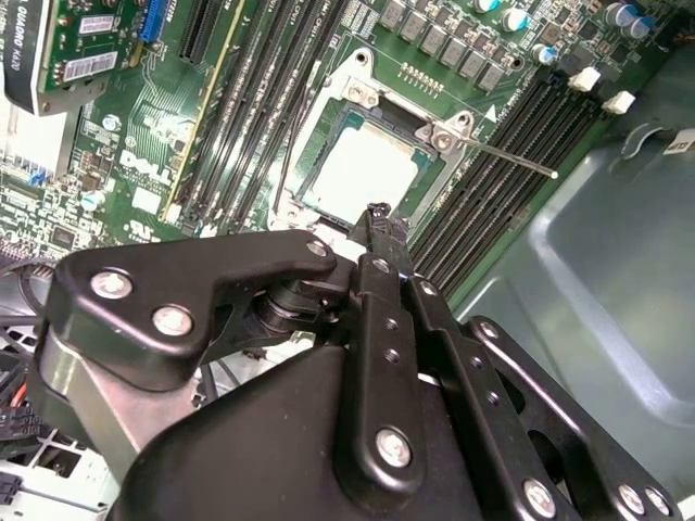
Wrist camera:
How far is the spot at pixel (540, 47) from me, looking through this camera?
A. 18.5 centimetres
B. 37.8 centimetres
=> A
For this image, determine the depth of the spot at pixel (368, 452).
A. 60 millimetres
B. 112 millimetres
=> A
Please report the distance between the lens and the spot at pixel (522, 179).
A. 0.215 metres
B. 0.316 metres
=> A
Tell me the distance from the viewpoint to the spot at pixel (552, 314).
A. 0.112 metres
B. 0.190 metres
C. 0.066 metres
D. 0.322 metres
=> B
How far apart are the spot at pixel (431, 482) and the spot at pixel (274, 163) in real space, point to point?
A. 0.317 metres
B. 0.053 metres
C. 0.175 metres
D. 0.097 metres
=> C
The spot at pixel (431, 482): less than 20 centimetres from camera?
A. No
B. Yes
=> B
